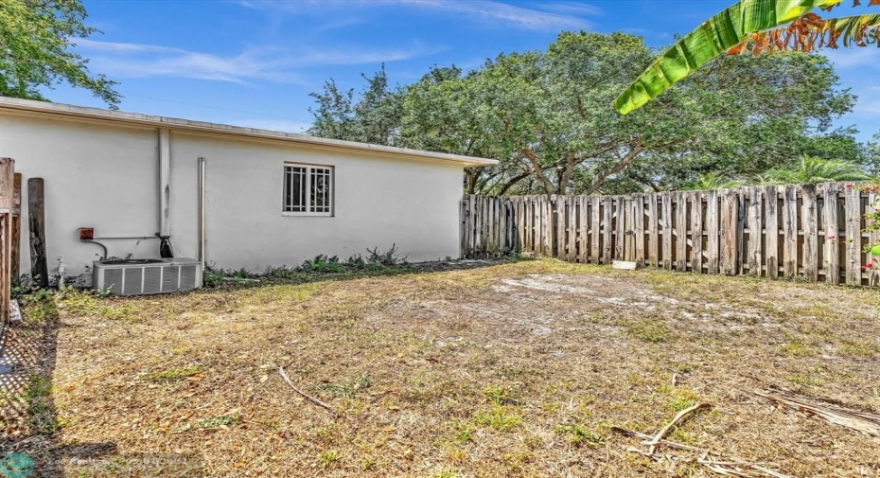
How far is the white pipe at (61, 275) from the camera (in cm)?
540.4
